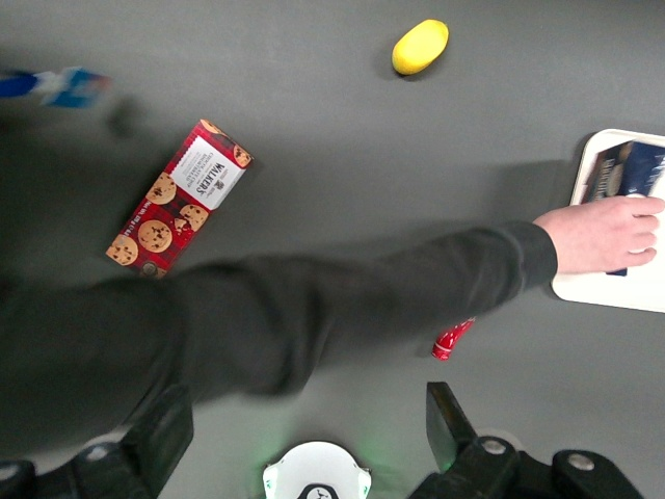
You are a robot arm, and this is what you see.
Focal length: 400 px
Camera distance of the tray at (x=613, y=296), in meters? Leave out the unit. 0.618
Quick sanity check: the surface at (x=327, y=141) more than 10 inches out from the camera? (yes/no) Yes
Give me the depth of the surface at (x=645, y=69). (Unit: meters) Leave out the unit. 0.525
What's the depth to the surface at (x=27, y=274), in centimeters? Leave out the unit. 57.3
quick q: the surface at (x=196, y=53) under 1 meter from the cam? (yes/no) Yes
